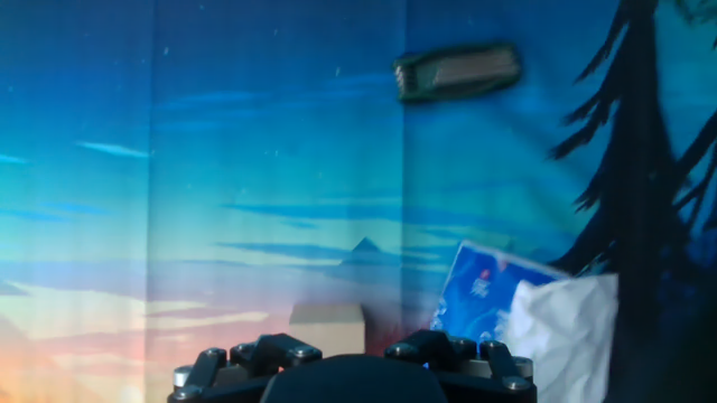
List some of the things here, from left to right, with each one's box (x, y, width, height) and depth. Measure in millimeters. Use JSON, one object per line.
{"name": "cardboard box", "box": [289, 304, 76, 54], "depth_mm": 384}
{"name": "dark green case", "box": [393, 44, 129, 59], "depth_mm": 431}
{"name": "blue plastic packet", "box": [430, 242, 139, 99], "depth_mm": 411}
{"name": "crumpled white paper", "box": [503, 274, 114, 129], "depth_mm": 413}

